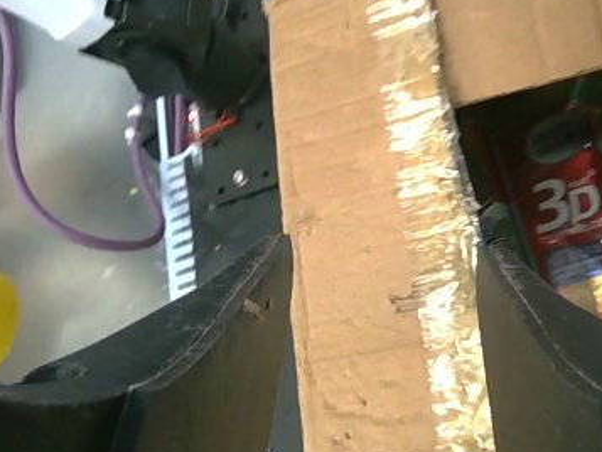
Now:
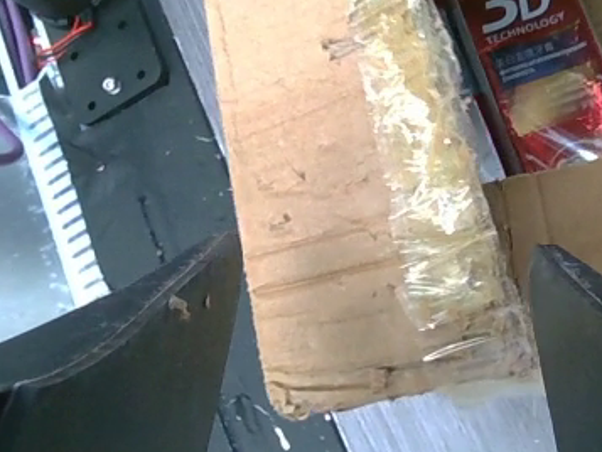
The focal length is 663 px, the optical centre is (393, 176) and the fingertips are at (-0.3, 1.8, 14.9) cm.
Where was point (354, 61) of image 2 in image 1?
[417, 317]
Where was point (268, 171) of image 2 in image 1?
[334, 393]
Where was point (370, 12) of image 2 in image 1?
[432, 284]
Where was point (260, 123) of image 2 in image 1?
[329, 352]
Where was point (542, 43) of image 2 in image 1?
[591, 244]
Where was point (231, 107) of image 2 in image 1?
[303, 332]
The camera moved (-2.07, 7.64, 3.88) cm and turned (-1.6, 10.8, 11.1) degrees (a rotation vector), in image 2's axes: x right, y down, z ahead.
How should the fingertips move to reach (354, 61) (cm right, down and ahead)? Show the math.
In image 1: (417, 317)
Lens distortion: small
Without the rotation = (417, 317) rotated by (1.6, -10.8, -11.1) degrees = (317, 304)
Disparity in y = 304 − 61 = 243 px
Pixels from centre = 304 − 176 = 128 px
Depth = (focal length × move down − pixels from centre × move ahead) / disparity = (663 × 7.64 − 128 × 3.88) / 243 = (5065.32 − 496.64) / 243 = 4568.68 / 243 = 18.8 cm
Right of the camera = (x − centre x) × depth / focal length = (354 − 393) × 18.8 / 663 = -1.1 cm
Down from the camera = (y − centre y) × depth / focal length = (61 − 176) × 18.8 / 663 = -3.3 cm
Offset = (right, down, depth) − fingertips = (-1.1, -3.3, 18.8) − (-0.3, 1.8, 14.9) = (-0.8, -5.1, 3.9) cm
Between the fingers? no
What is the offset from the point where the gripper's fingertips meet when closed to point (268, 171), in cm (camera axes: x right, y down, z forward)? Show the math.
In image 1: (334, 393)
Lens distortion: small
Without the rotation = (334, 393) rotated by (1.6, -10.8, -11.1) degrees = (249, 398)
Disparity in y = 398 − 171 = 227 px
Pixels from centre = 398 − 176 = 222 px
Depth = (focal length × move down − pixels from centre × move ahead) / disparity = (663 × 7.64 − 222 × 3.88) / 227 = (5065.32 − 861.36) / 227 = 4203.96 / 227 = 18.5 cm
Right of the camera = (x − centre x) × depth / focal length = (268 − 393) × 18.5 / 663 = -3.5 cm
Down from the camera = (y − centre y) × depth / focal length = (171 − 176) × 18.5 / 663 = -0.1 cm
Offset = (right, down, depth) − fingertips = (-3.5, -0.1, 18.5) − (-0.3, 1.8, 14.9) = (-3.2, -1.9, 3.6) cm
Between the fingers? no
